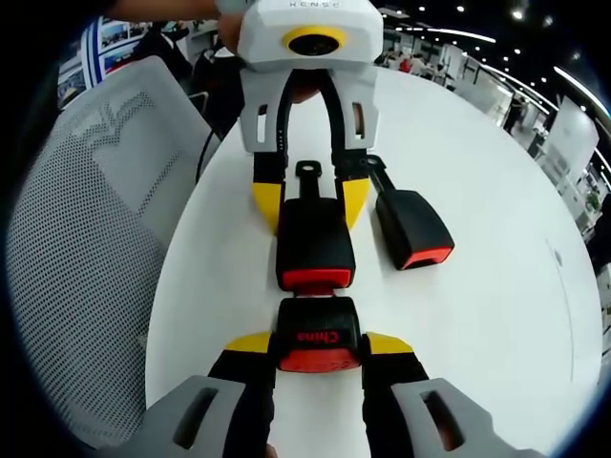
[request] Is it more than 0.4 m from the camera to point [401, 172]? Return a boolean.
[reply] False
[request] Compute the depth of point [299, 121] in camera coordinates.
[reply] About 0.309 m.
[request] In this picture, how far from the camera is point [242, 151]?
[reply] About 0.253 m.
[request] Distance between point [187, 156] and point [401, 172] please
[reply] About 0.291 m.
[request] In three-dimensional space, how far apart are point [446, 316] and point [196, 350]?
[reply] About 0.202 m.
